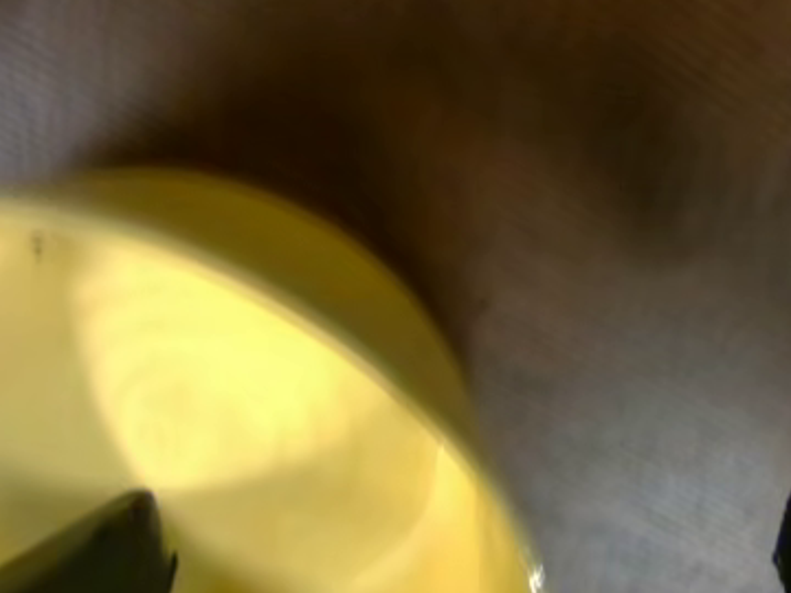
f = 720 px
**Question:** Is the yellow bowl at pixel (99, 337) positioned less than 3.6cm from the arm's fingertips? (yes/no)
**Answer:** no

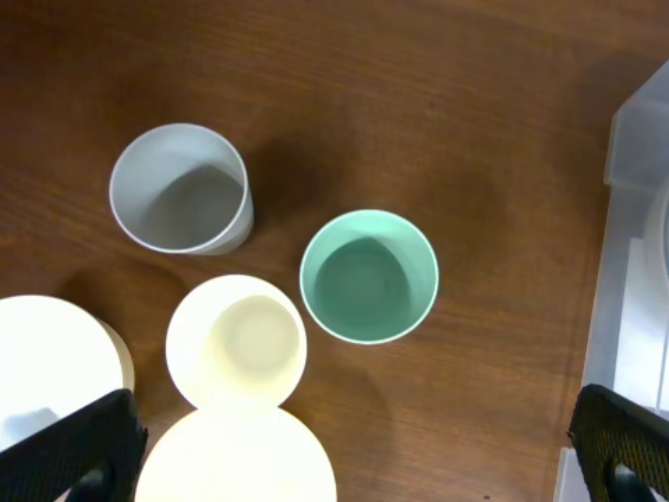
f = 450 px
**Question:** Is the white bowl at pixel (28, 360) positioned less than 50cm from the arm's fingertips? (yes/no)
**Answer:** yes

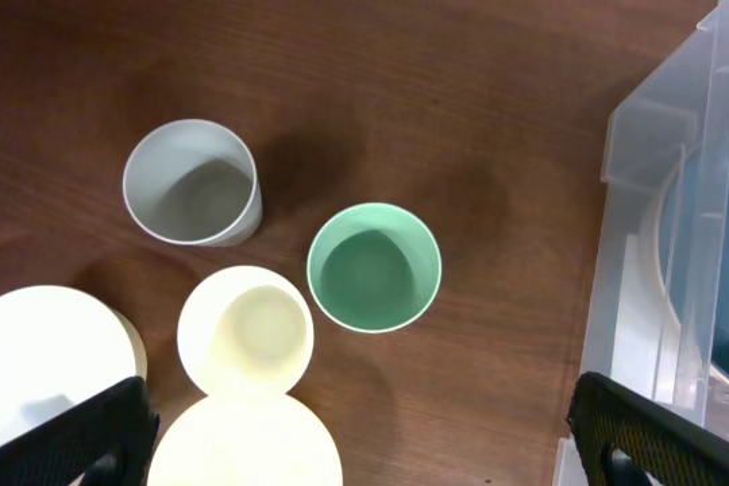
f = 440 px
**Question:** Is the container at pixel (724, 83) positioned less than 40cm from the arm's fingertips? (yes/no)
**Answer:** yes

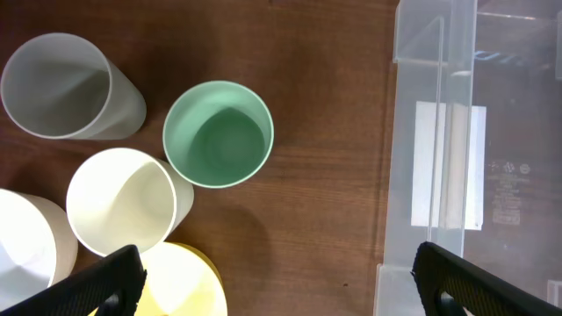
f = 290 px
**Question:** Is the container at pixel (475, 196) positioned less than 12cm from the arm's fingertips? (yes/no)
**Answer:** no

